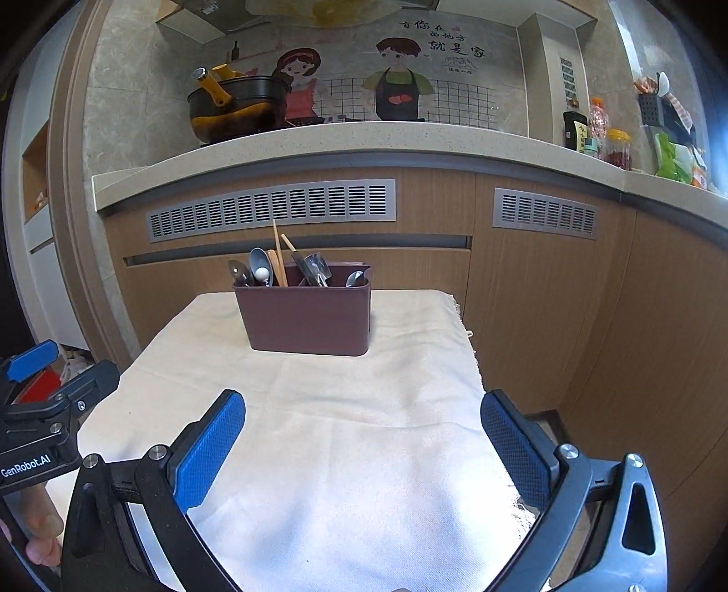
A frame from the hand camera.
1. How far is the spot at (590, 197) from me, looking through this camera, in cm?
~43cm
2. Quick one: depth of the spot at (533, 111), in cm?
~73cm
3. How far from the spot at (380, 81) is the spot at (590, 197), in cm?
~82cm
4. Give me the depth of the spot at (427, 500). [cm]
~19cm
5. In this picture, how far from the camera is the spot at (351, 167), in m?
~0.46m
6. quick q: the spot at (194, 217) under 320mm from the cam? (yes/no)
no
